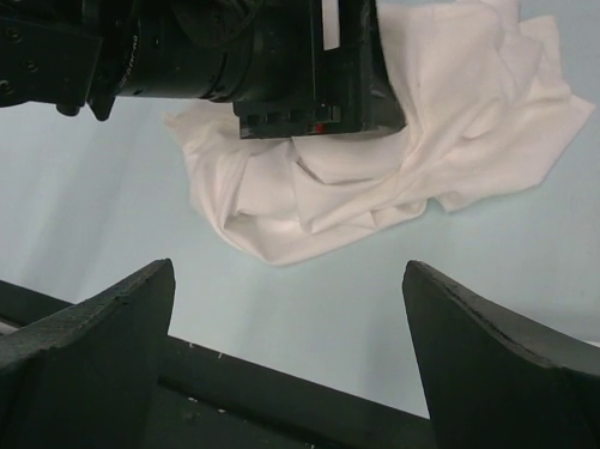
distance camera point (128, 299)

10.9 centimeters

I want to know how far point (302, 376) is from point (545, 402).

30.2 centimeters

Between point (89, 184) and point (591, 204), what's the distance?

46.8 centimeters

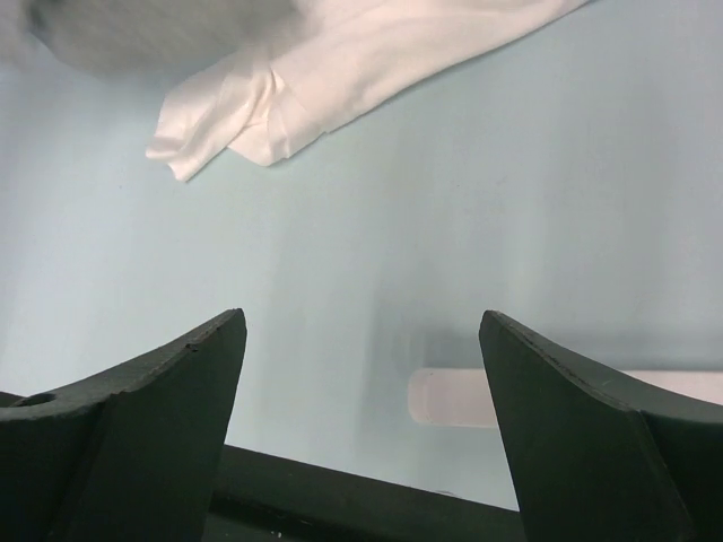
distance camera point (501, 256)

25.3 centimeters

I want to know how far point (38, 150) is from point (427, 40).

36.1 centimeters

Between point (468, 403) and point (131, 53), what's the distance?

40.5 centimeters

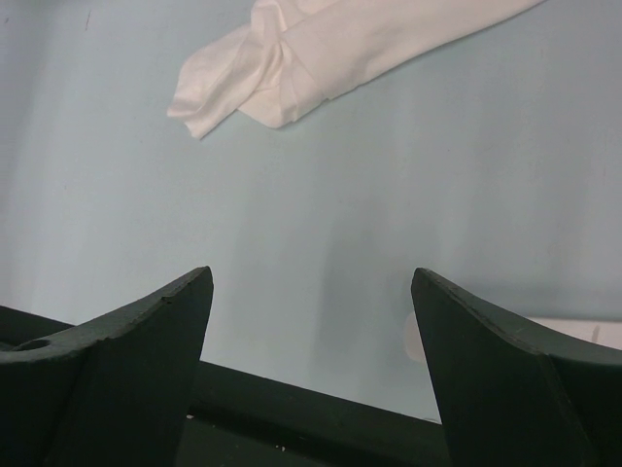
distance camera point (510, 410)

7.6 centimeters

I want to know how far point (213, 183) is from point (53, 243).

18.3 centimeters

Between point (300, 301) and point (433, 49), what's the distance?

20.8 centimeters

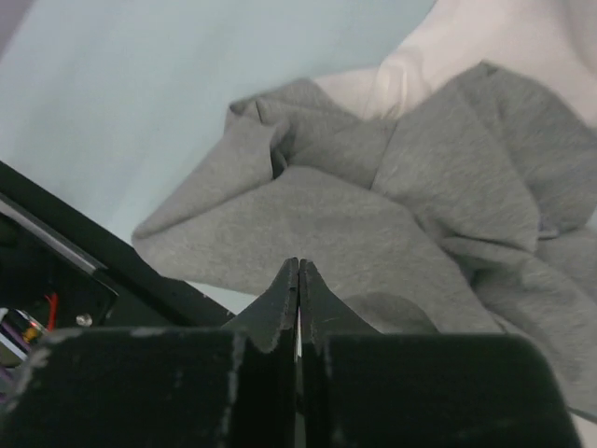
distance camera point (358, 77)

35.3 centimeters

I want to know how far point (371, 297) is from point (571, 285).

13.3 centimeters

Between point (358, 77) and point (188, 94), what's the distance?

18.8 centimeters

